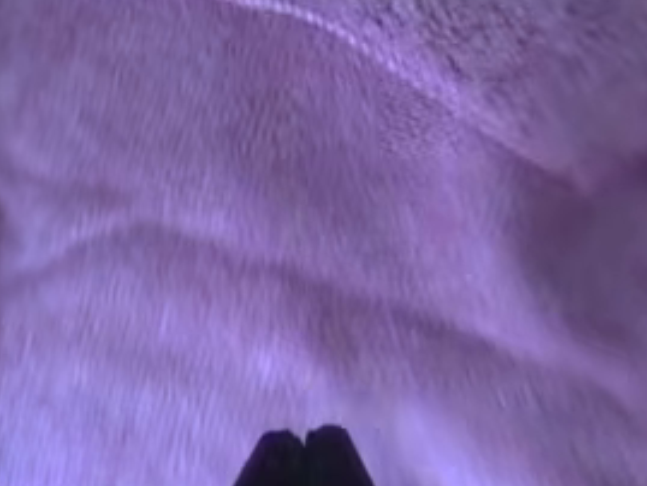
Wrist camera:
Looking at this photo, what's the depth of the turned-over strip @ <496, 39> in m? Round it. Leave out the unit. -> 0.15
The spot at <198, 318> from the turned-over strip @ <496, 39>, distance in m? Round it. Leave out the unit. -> 0.09
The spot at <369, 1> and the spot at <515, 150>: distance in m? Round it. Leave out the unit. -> 0.04
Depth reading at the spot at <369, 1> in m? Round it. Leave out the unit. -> 0.16
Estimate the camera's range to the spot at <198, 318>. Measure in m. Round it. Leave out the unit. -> 0.17
